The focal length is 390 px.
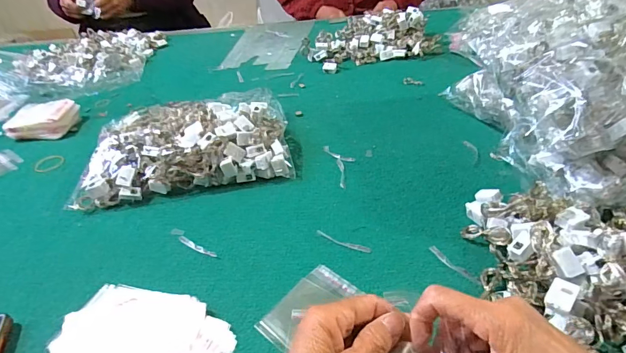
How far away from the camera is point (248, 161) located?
1.756ft

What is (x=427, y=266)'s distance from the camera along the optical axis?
1.328 feet

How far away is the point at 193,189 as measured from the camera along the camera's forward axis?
0.55 metres

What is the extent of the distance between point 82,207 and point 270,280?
0.30 meters

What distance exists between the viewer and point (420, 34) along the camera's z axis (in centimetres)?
85.7

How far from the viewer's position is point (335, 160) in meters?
0.56

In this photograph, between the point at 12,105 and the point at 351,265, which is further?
the point at 12,105

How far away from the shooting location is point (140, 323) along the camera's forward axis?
1.225 ft

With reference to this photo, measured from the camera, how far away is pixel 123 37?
1.09 m

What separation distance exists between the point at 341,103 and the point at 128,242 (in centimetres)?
42.3

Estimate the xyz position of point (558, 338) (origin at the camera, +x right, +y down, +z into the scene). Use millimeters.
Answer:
(149, 98, 233)

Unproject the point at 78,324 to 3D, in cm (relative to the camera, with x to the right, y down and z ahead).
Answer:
(-22.7, 14.4, 37.4)

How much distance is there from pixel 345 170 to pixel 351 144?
6.8 cm

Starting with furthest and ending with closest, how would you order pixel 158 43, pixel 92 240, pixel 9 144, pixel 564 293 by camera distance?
pixel 158 43, pixel 9 144, pixel 92 240, pixel 564 293

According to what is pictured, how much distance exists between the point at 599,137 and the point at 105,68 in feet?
3.08

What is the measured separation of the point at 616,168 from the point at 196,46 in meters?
0.94

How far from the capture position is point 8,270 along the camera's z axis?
45.7cm

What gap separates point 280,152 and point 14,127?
20.13 inches

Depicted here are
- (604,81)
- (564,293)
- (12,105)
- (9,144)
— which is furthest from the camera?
(12,105)

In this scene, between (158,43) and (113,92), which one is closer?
(113,92)

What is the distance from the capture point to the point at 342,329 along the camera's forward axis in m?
0.26

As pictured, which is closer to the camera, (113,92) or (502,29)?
(502,29)

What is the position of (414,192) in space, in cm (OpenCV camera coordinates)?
(13.1, 2.1, 49.6)
